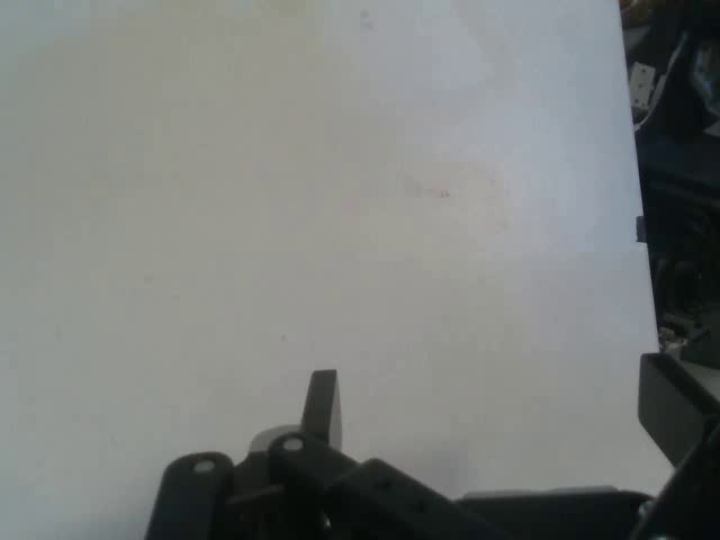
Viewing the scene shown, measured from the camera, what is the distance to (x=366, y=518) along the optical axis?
10.4 centimetres

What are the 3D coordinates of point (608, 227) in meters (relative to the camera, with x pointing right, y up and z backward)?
(0.121, 0.020, -0.335)

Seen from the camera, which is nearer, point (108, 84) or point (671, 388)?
point (671, 388)

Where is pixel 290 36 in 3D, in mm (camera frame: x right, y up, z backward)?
(-34, 114, -333)

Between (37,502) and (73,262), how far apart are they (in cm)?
10.6

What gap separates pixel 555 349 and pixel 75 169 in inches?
9.44

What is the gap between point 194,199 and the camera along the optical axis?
12.60 inches

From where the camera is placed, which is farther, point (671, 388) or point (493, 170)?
point (493, 170)

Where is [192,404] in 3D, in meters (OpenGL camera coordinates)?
(-0.076, -0.061, -0.309)

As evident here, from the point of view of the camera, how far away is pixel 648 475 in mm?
324

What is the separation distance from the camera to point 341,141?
32.9 cm

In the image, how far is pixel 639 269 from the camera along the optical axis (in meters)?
0.334

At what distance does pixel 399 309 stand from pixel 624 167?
0.133 metres

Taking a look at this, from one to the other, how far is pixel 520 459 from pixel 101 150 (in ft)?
0.796

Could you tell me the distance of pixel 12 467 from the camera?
0.299 metres

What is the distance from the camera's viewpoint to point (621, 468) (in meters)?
0.323

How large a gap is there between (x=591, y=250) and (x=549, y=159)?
49mm

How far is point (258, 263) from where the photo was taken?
31.9cm

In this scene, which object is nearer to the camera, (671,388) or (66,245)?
(671,388)

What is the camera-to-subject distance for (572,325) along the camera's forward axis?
32.8 cm

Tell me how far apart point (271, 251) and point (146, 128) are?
0.270ft
